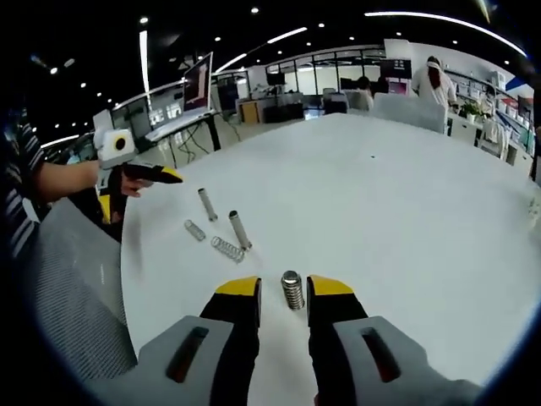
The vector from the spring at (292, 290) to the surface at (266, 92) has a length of 5.505 m.
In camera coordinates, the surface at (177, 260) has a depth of 0.220 m.
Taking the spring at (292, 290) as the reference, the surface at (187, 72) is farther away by 0.522 m.
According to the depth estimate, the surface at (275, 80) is 4.418 m from the camera.
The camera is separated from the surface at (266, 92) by 4.566 m.
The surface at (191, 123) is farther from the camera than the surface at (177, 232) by 0.279 m.
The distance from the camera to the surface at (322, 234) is 0.225 m.
